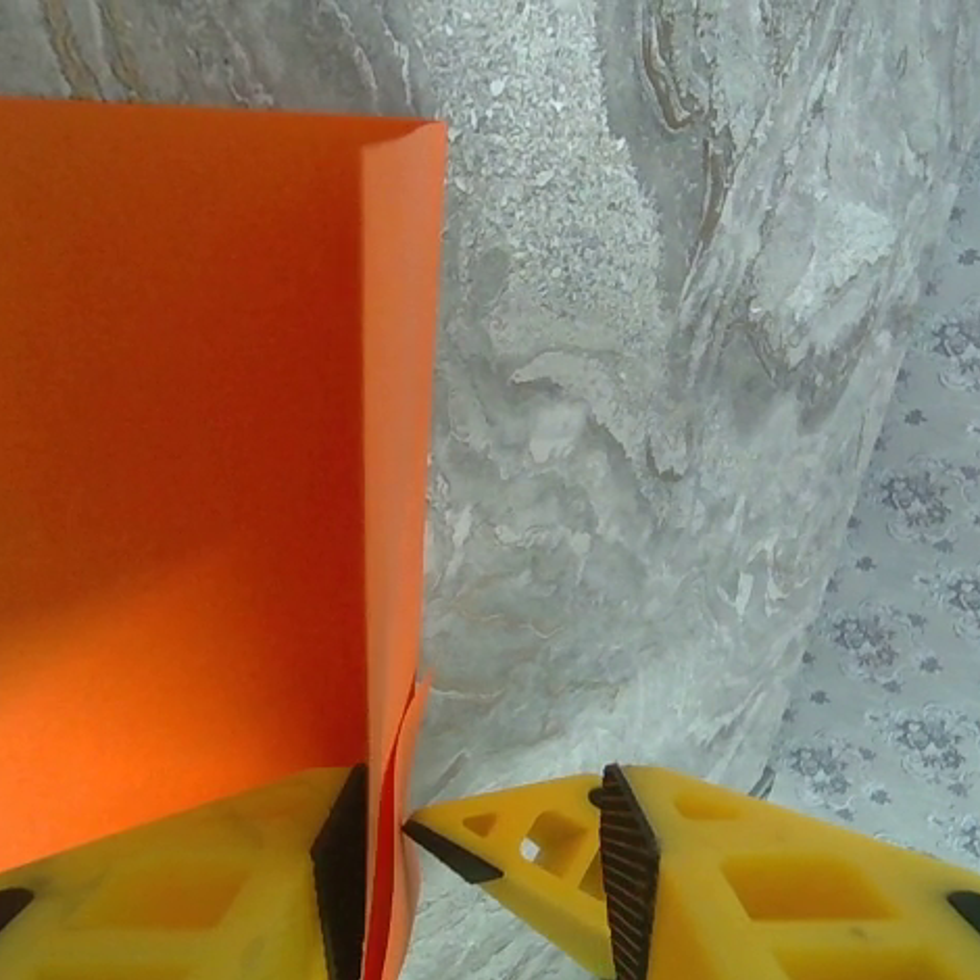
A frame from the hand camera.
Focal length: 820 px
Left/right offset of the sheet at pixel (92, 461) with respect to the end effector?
4.5 cm to the left, approximately.
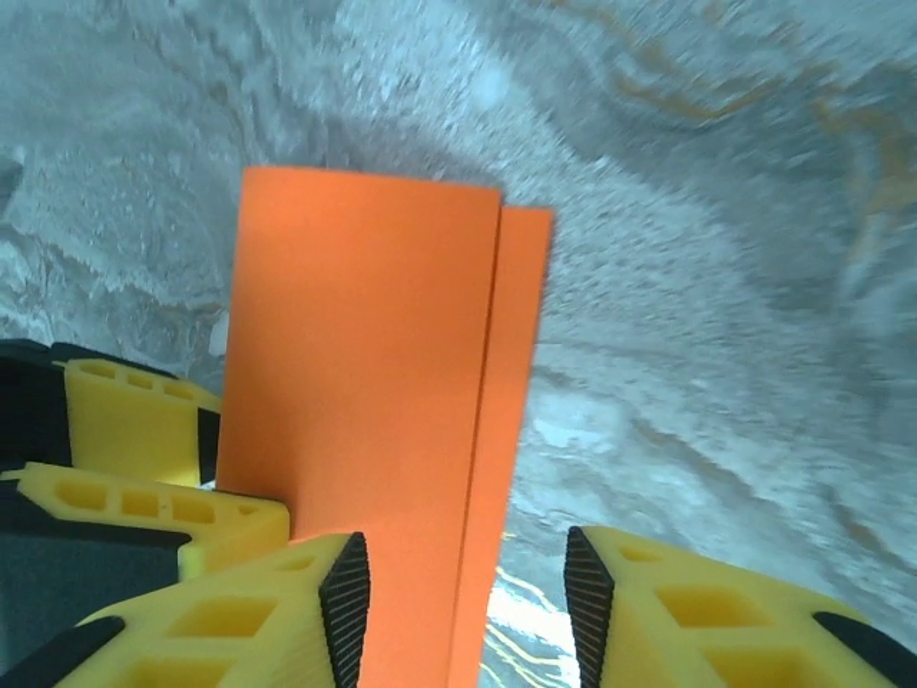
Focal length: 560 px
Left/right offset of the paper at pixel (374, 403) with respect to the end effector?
2.4 cm to the left, approximately.
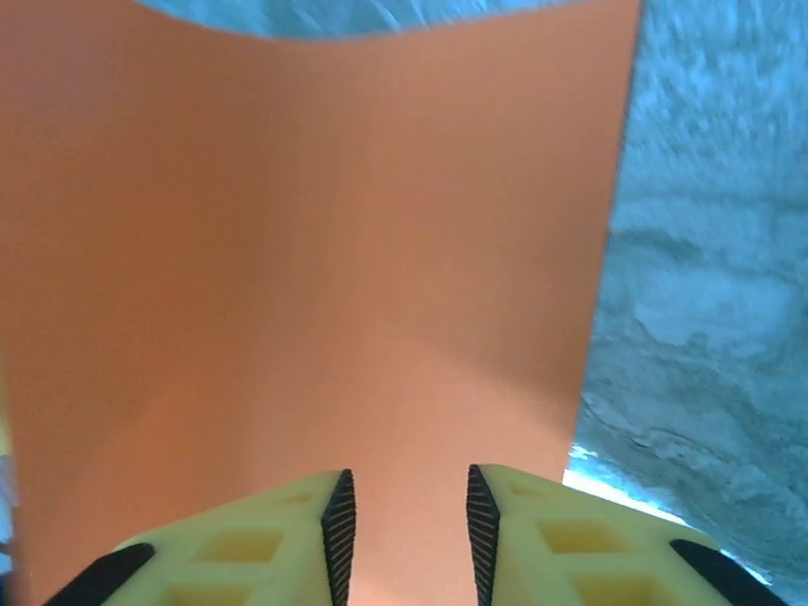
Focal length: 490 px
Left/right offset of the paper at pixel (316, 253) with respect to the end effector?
2.7 cm to the left, approximately.
